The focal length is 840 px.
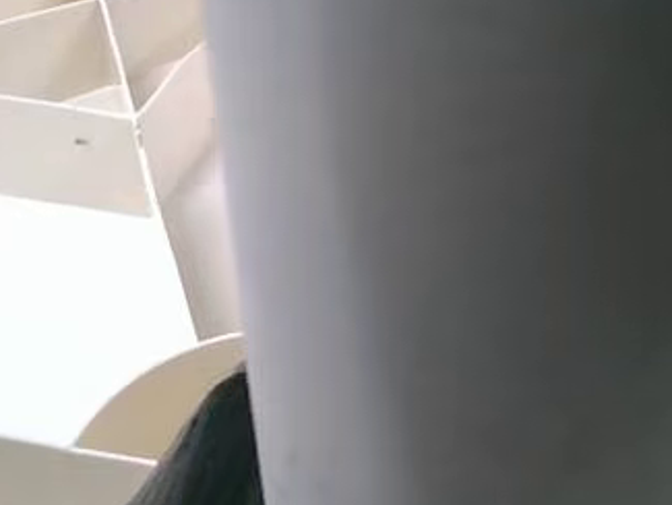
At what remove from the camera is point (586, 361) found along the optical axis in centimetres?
4.6

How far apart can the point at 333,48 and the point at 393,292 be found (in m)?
0.014

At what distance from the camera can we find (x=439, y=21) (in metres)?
0.041

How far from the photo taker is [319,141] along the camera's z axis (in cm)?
4.8

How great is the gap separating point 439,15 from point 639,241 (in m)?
0.016

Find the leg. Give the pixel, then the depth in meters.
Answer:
(621,245), 0.042 meters

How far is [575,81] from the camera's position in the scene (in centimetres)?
4.0

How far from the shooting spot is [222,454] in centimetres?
6.6

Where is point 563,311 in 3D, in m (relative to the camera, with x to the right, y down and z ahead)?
(0.013, 0.003, 0.045)

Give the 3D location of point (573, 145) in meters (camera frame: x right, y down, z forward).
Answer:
(0.012, -0.005, 0.041)

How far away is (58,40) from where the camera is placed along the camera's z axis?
0.299m

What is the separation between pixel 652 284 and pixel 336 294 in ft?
0.062

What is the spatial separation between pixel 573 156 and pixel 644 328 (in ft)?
0.035

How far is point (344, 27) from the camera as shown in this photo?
0.044m

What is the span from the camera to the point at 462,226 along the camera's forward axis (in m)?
0.045
